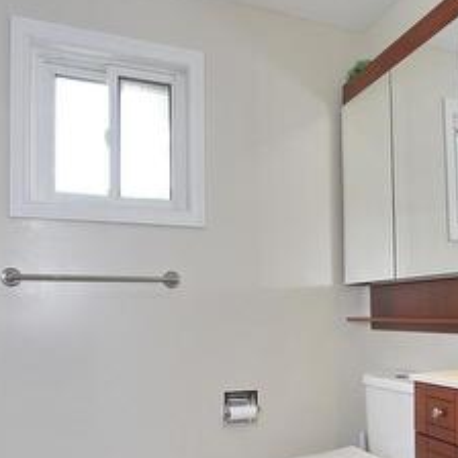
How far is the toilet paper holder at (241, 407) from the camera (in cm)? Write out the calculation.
Opposite edges: (222, 407), (260, 407)
Actual size ≈ 16.6 cm
Apparent size = 260 - 222 = 38 px
Focal length ≈ 480 px
Depth = focal length * actual size / apparent size = 480 * 16.6 / 38 = 209.7 cm
